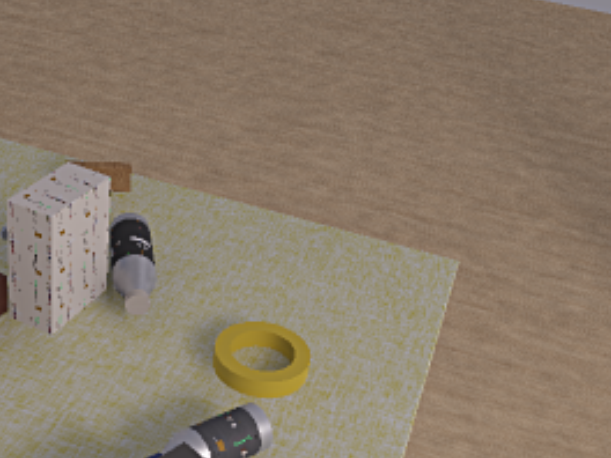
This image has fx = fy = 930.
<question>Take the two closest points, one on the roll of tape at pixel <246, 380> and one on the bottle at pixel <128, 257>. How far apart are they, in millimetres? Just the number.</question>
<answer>94</answer>
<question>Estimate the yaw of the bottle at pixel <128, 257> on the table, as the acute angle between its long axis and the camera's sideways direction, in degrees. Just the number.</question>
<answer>78</answer>
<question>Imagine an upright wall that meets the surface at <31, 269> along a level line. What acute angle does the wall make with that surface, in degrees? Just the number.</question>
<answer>0</answer>
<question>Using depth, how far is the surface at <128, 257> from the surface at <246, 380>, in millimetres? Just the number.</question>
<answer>234</answer>
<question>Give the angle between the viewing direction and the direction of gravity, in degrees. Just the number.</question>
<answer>60</answer>
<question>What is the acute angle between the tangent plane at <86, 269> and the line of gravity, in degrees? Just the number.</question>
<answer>0</answer>
